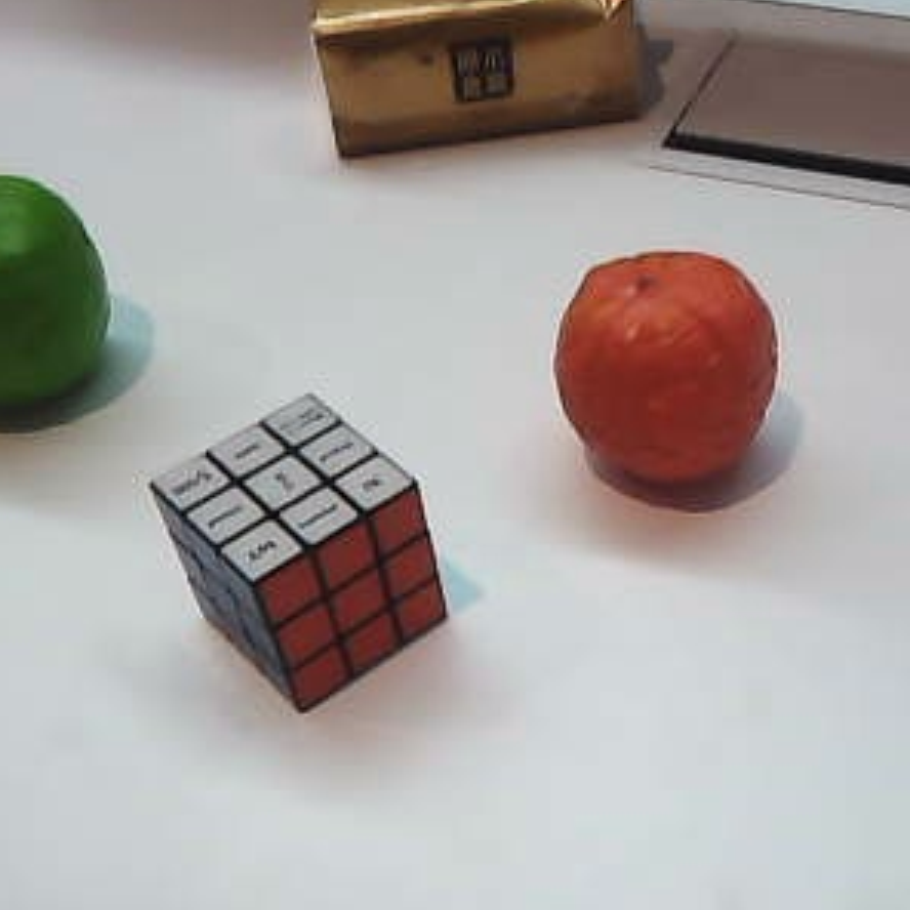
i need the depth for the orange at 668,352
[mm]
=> ~421 millimeters
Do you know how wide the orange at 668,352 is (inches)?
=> ~2.7 inches
